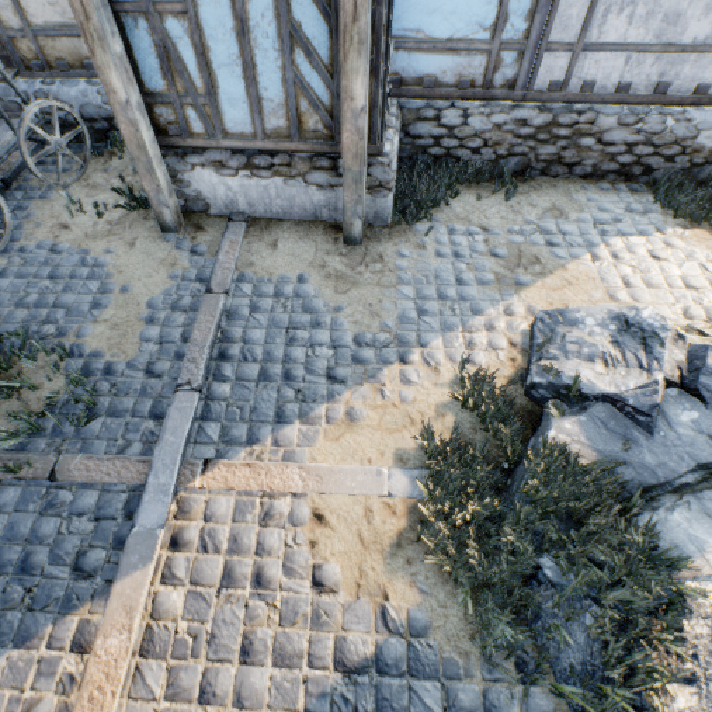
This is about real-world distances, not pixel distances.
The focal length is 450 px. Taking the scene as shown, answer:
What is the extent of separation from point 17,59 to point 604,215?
30.4 feet

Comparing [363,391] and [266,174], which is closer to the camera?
[363,391]

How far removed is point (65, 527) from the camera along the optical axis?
379 cm

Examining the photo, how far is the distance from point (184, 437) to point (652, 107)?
724 cm

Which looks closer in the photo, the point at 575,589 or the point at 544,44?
the point at 575,589

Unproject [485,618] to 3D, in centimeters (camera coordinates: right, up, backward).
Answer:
(95, -196, -340)

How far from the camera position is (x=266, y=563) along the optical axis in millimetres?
3661

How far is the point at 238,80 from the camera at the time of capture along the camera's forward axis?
507 cm

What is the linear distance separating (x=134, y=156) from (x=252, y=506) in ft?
14.5

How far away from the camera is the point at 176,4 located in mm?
4519

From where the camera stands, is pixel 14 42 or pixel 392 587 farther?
pixel 14 42

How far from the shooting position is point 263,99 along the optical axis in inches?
205

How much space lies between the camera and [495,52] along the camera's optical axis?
19.6ft

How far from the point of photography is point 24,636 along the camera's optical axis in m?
3.29

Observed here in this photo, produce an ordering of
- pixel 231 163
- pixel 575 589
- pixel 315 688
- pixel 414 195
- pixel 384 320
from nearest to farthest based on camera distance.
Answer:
pixel 315 688 < pixel 575 589 < pixel 384 320 < pixel 231 163 < pixel 414 195

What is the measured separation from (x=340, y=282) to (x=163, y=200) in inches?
103

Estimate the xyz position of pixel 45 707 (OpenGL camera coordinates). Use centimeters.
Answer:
(-221, -250, -304)

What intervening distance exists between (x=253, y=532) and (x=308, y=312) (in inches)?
102

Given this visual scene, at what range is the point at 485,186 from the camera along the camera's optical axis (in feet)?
22.8

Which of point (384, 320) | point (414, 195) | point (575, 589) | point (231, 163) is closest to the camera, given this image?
point (575, 589)

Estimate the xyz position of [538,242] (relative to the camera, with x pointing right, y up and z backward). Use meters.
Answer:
(2.41, 1.51, -6.15)

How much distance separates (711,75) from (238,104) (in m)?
5.97

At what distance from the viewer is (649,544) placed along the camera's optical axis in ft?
11.6
